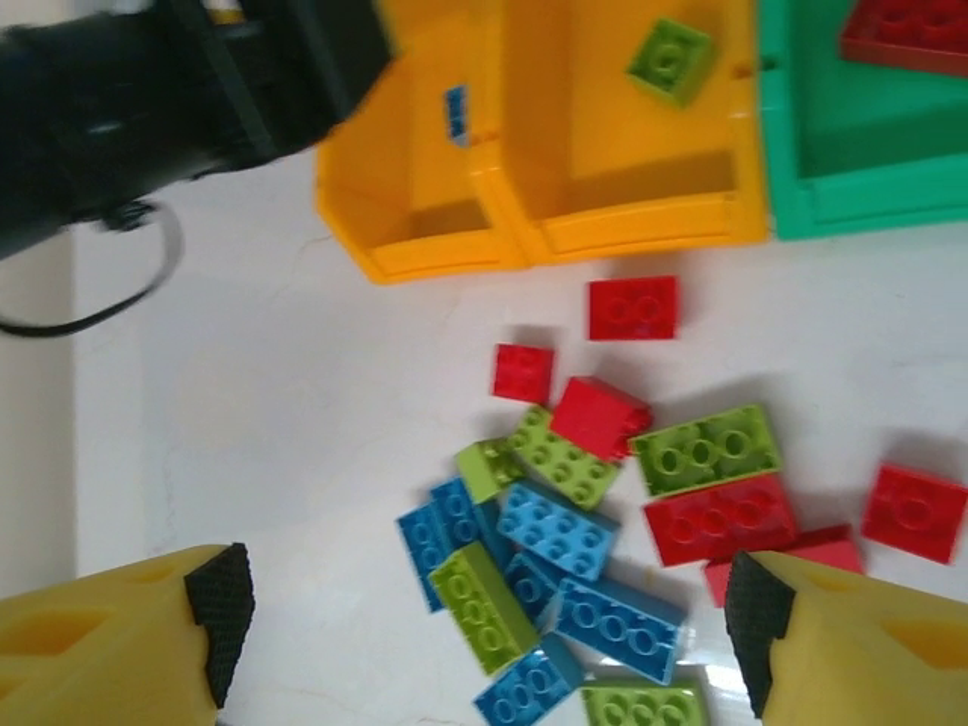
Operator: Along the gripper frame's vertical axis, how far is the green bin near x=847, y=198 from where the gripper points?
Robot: Move 2.5 centimeters up.
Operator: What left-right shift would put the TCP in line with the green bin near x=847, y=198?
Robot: It comes to 14.4 centimeters to the right.
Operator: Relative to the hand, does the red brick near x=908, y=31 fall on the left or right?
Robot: Looks like right.
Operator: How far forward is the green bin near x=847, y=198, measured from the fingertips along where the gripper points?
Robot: Roughly 17.3 centimeters.
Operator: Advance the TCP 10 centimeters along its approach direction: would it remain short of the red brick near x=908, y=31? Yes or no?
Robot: yes
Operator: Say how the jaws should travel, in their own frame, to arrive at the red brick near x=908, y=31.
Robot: Shift 17.1 centimeters to the right, 8.5 centimeters up and 20.9 centimeters forward.
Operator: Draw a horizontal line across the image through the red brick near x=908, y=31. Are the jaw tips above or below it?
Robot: The jaw tips appear below the red brick near x=908, y=31 in the image.
